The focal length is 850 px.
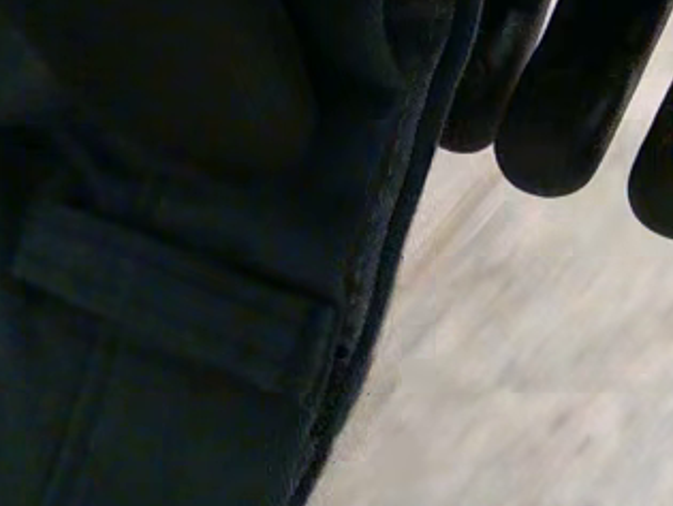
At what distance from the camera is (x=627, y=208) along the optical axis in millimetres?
627

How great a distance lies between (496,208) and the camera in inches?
25.33

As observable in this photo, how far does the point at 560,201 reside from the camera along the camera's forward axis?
2.097 feet

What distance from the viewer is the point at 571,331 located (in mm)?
582

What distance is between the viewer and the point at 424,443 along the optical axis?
55.7 centimetres

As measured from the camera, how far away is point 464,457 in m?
0.548

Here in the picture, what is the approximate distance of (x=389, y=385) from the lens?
0.581m

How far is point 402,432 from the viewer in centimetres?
56.3
